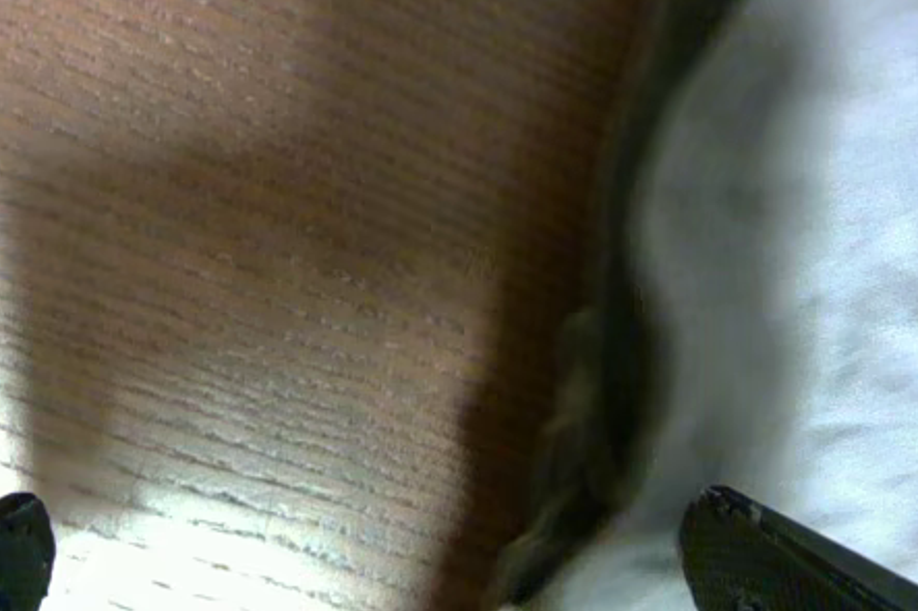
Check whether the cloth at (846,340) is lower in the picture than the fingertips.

no

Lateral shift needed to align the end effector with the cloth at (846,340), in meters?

right 0.106 meters

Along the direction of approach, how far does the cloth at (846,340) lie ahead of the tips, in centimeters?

~5.7 centimeters

